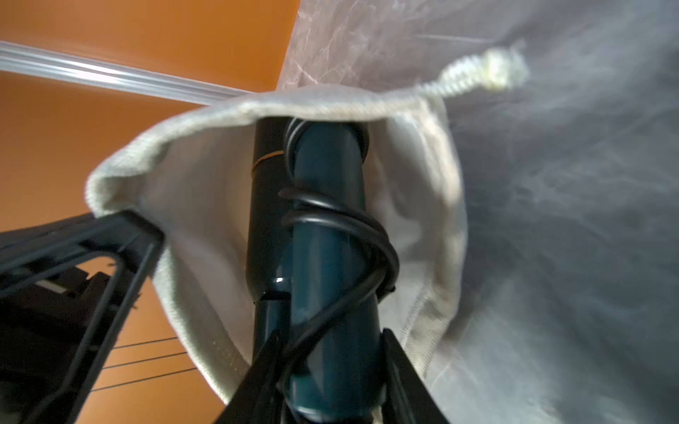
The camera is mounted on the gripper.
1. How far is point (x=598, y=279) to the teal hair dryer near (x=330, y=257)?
0.090 metres
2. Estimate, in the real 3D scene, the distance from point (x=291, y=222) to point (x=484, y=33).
0.129 metres
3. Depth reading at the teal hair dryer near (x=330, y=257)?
0.080 metres
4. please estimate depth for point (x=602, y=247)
0.079 metres
